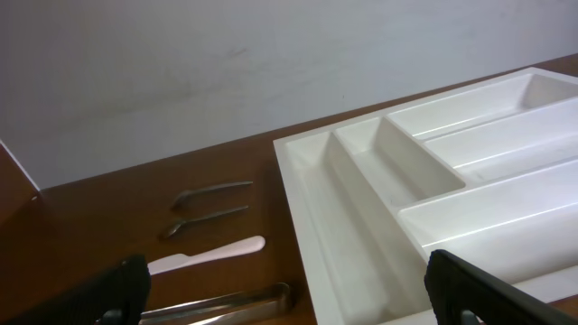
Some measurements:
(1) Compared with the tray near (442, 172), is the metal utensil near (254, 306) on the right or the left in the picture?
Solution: Left
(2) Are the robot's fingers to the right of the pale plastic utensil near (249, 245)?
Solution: Yep
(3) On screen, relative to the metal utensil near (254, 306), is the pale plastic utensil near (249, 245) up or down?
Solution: Up
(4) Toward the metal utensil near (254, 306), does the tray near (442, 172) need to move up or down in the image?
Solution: Down
